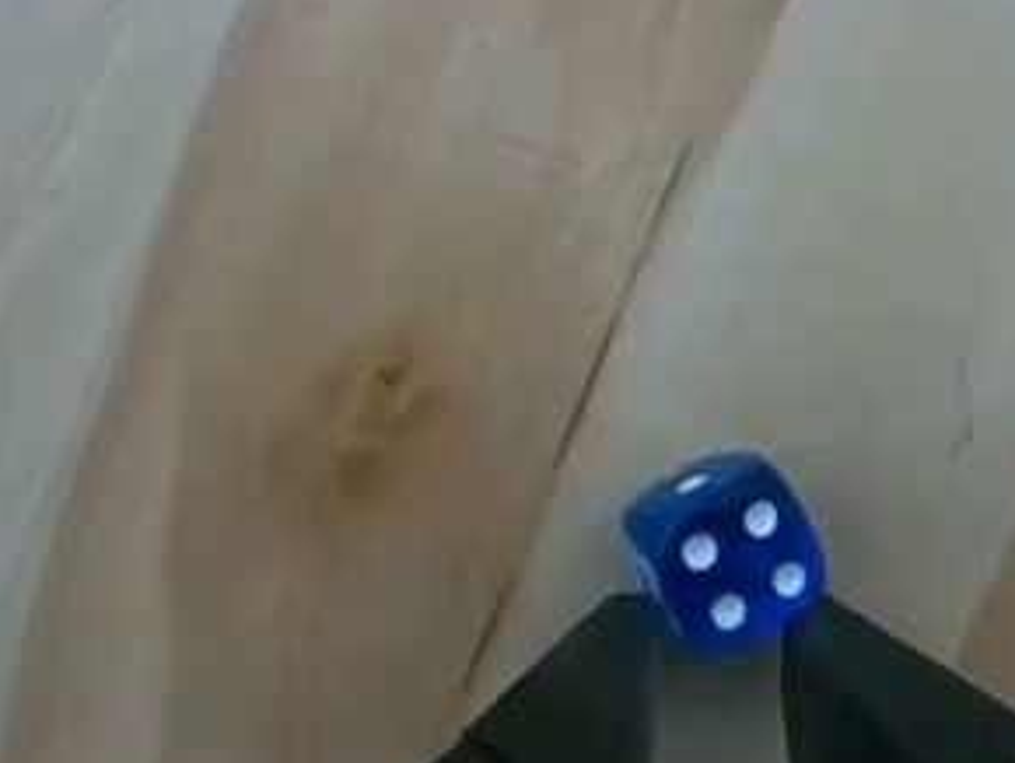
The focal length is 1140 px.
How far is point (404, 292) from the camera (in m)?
0.104
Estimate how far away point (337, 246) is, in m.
0.103
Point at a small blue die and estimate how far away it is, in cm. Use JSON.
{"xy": [722, 537], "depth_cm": 10.0}
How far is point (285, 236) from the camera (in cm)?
10.1
